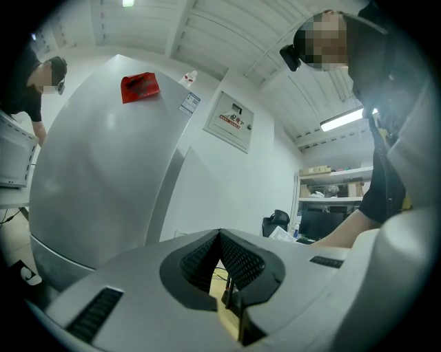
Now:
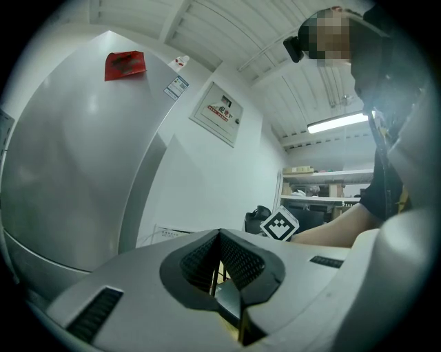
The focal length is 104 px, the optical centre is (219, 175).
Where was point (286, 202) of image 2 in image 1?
[304, 205]
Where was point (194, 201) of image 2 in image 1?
[212, 208]
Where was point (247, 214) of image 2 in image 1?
[265, 218]
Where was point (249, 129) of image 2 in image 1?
[261, 134]
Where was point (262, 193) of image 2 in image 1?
[280, 197]
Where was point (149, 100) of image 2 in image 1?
[167, 118]
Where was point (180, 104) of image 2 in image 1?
[195, 119]
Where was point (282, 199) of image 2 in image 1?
[300, 202]
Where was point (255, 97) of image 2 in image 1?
[264, 100]
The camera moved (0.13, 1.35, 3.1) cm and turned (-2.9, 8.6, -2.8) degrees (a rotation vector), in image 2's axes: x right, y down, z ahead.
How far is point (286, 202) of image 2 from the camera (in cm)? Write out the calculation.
In image 1: (304, 205)
Lens distortion: too large to triangulate
Estimated depth ≈ 211.7 cm
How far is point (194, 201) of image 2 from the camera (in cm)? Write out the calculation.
In image 1: (212, 208)
Lens distortion: small
With the camera's turn undone = (212, 208) rotated by (2.9, -8.6, 2.8) degrees = (195, 202)
Parallax in x = 195 − 194 = 1 px, too small to triangulate
Estimated depth ≈ 71.7 cm
